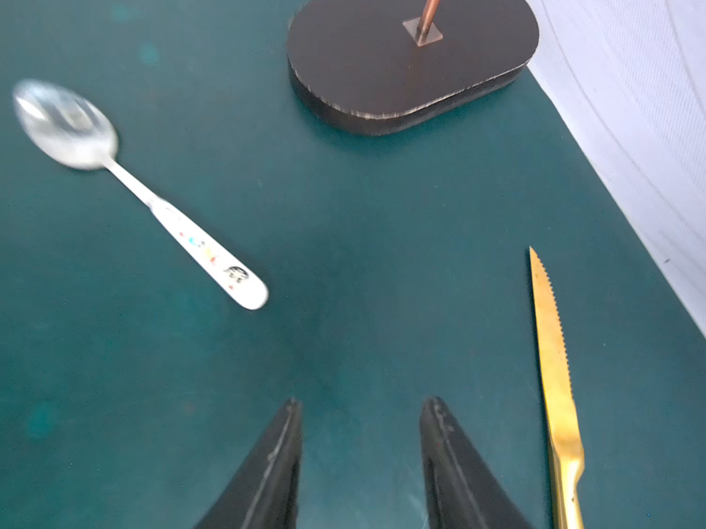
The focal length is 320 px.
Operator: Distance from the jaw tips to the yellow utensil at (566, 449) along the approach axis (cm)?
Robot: Approx. 5.4 cm
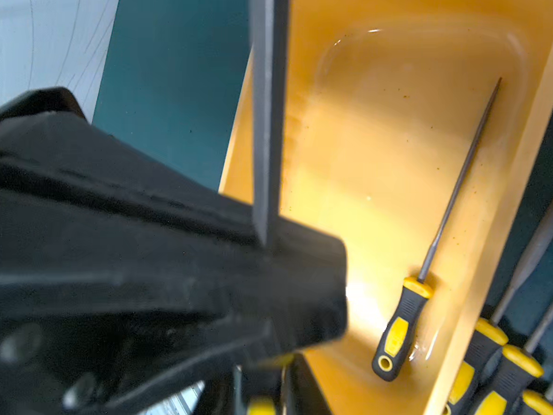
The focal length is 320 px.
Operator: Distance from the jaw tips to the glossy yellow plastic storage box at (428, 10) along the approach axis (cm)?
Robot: Approx. 16.4 cm
